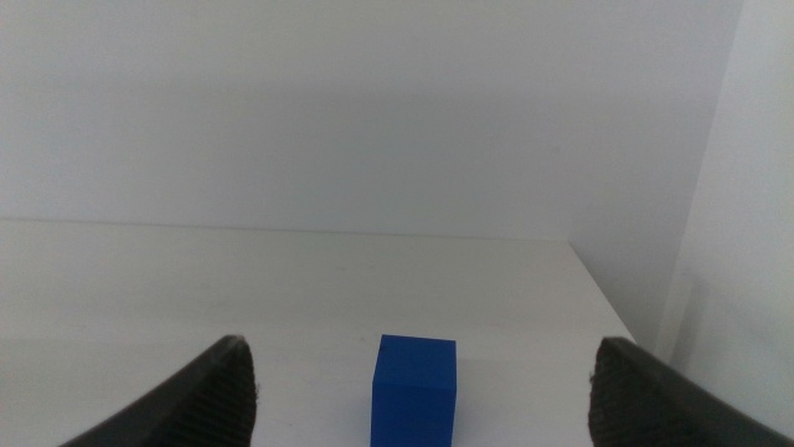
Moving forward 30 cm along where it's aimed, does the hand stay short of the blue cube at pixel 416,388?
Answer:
Nope.
